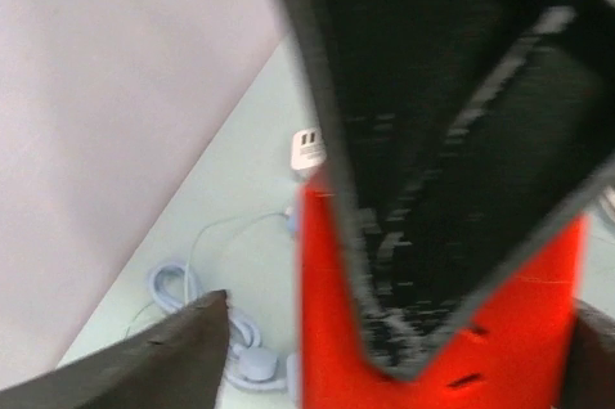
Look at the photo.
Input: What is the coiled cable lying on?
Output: It is lying on the pale, flat surface.
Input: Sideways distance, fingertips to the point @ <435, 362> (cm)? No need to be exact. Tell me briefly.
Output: My estimate is 1 cm to the right.
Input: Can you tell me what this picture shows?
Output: A blurry close-up of a bright red object and a dark, scuffed piece in front of a pale surface, with a coiled cable and a small white item with two slots behind them.
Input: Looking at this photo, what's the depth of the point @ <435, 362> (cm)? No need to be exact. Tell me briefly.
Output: It's about 12 cm away.
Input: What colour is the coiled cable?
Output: The coiled cable is pale blue.
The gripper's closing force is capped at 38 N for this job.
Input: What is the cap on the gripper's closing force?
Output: 38 N
